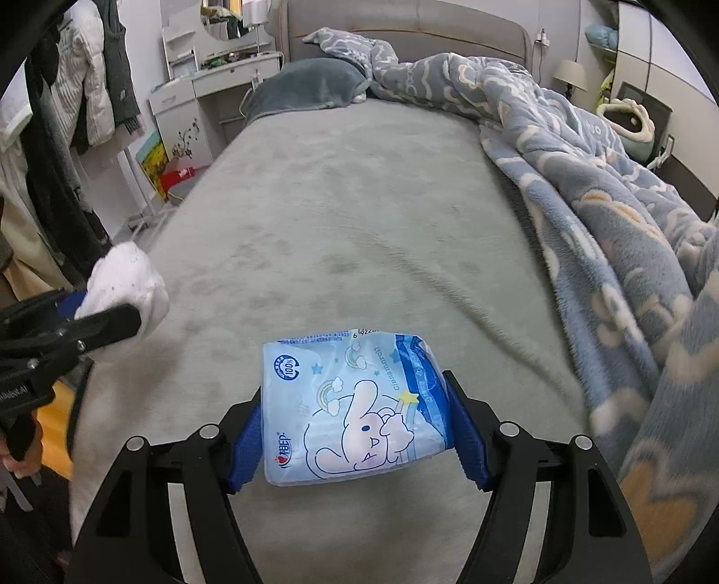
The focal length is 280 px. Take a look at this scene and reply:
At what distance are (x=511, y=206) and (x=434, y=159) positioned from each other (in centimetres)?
15.7

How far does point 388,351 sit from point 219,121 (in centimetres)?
190.4

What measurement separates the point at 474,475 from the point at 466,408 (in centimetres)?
2.6

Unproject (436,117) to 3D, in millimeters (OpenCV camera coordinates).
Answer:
(209, -495, 599)

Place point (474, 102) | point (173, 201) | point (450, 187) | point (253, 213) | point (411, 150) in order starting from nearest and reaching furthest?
point (253, 213)
point (450, 187)
point (411, 150)
point (474, 102)
point (173, 201)

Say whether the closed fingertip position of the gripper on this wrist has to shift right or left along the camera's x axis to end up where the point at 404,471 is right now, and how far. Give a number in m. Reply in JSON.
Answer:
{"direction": "right", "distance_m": 0.025}

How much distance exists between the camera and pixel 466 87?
51.2 centimetres

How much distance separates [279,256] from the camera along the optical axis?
0.247 meters

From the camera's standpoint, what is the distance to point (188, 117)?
3.466 ft

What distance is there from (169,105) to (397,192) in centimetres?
157.0

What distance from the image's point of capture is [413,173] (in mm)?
355

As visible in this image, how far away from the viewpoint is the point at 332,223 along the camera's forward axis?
0.911 feet

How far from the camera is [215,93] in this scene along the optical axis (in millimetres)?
1134

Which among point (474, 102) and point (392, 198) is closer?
point (392, 198)

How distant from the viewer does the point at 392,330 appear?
0.636 feet

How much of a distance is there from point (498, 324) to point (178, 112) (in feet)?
5.718

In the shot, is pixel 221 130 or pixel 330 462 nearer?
pixel 330 462

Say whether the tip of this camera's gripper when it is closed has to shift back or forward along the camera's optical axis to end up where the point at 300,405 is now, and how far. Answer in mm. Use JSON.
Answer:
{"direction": "back", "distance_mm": 37}

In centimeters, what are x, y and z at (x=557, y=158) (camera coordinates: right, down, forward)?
(25.6, -18.6, 25.0)

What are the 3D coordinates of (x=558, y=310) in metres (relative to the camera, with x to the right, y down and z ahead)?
(0.179, 0.007, 0.200)

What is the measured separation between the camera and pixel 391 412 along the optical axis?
94 mm

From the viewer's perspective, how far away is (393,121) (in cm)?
54.4

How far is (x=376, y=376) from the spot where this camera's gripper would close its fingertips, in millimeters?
28

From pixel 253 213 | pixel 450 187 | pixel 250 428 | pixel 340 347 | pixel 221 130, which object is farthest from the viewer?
pixel 221 130

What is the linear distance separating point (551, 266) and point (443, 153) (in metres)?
0.305

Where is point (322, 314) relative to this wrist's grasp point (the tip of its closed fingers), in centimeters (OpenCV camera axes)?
(-2.8, -2.8, 7.5)

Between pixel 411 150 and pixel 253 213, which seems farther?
pixel 411 150
